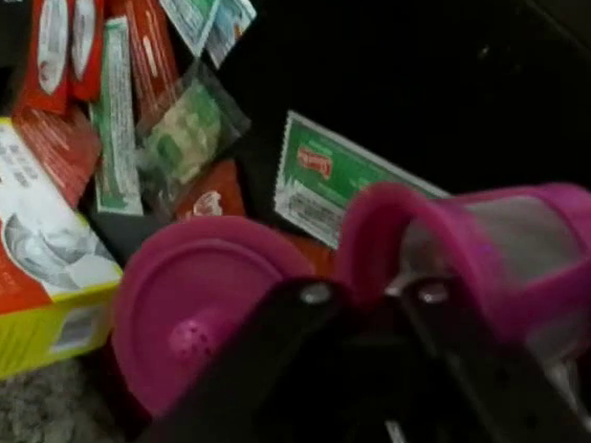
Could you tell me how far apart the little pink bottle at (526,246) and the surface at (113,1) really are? Close to 299 millimeters.
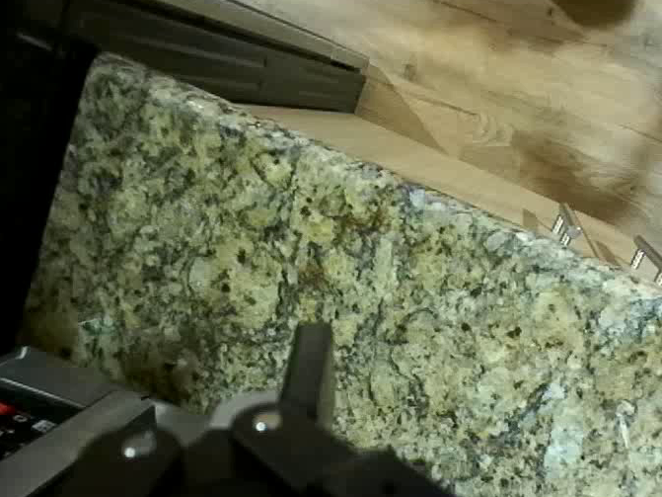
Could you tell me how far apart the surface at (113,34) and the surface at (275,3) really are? Close to 879 millimeters.
